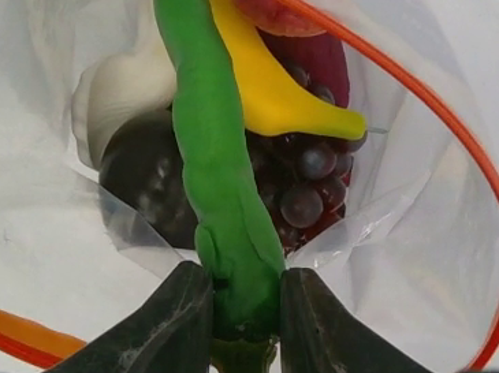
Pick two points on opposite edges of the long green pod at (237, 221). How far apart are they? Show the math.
Real size ≈ 1.8 cm
Endpoints: (197, 228), (268, 217)
Size in pixels = √((268 − 197)² + (228 − 217)²) = 72 px
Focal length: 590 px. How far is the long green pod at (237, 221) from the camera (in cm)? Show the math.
Depth = focal length × real size ÷ size in pixels = 590 × 1.8 ÷ 72 = 14.8 cm
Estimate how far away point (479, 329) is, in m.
0.38
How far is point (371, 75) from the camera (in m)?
0.34
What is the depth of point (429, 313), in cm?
37.1
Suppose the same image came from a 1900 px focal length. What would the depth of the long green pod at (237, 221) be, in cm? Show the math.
Depth = focal length × real size ÷ size in pixels = 1900 × 1.8 ÷ 72 = 47.5 cm
